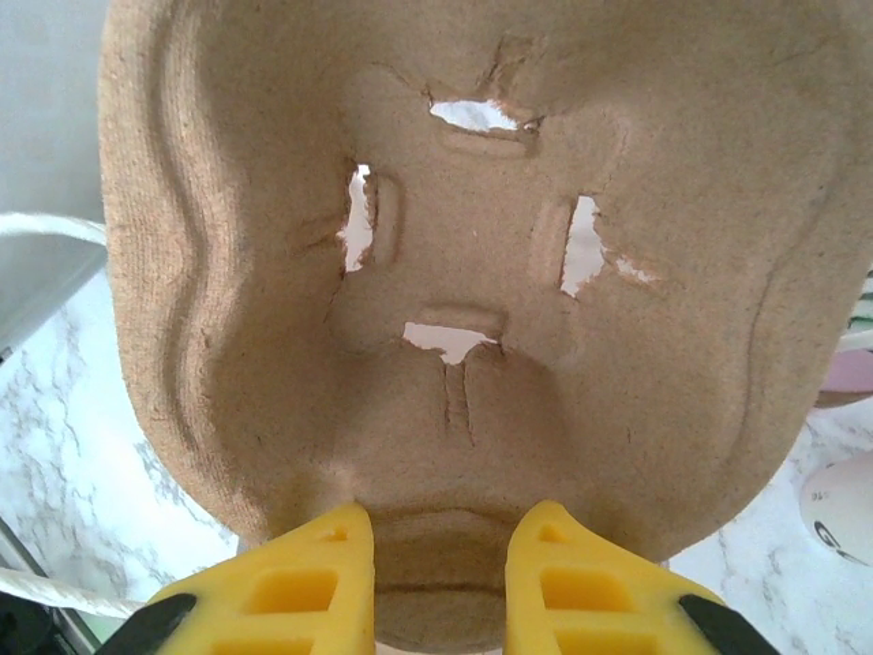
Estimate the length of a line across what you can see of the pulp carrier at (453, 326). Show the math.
True size: about 10.5 cm
Endpoints: (117, 326), (845, 326)
Size in pixels = 845 - 117 = 728 px
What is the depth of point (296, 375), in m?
0.098
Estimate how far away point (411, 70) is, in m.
0.089
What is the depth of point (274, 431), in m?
0.091
